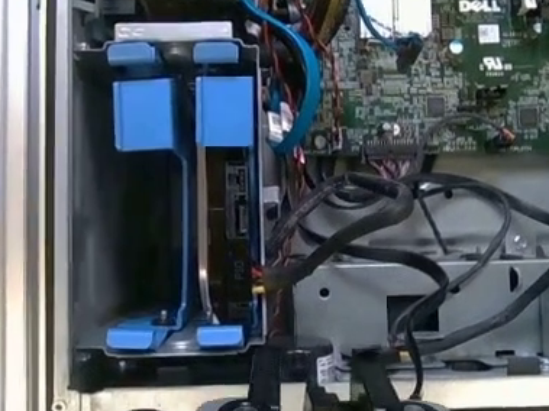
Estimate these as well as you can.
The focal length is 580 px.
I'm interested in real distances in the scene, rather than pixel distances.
Q1. Please estimate how far the spot at pixel [267, 294] lies from the spot at pixel [507, 203]. A rough figure will do.
A1. ~21 centimeters

Q2. Taking the spot at pixel [267, 294] as the reference, how far behind it is the spot at pixel [525, 16] in depth? A rough figure will do.
A2. ~14 centimeters

Q3. camera to the spot at pixel [429, 99] distance pls
A rough figure will do.
A3. ~35 centimeters

Q4. Need depth of the spot at pixel [326, 311] from the camera. A rough figure will do.
A4. ~26 centimeters

Q5. How far does the camera sit from the spot at pixel [472, 277]? A rough figure will do.
A5. ~27 centimeters

Q6. closer to camera: the spot at pixel [507, 203] or the spot at pixel [238, 375]?
A6. the spot at pixel [238, 375]

Q7. Estimate the real-world distance between the spot at pixel [472, 277] and the spot at pixel [525, 16]. A rough figure will do.
A7. ~18 centimeters

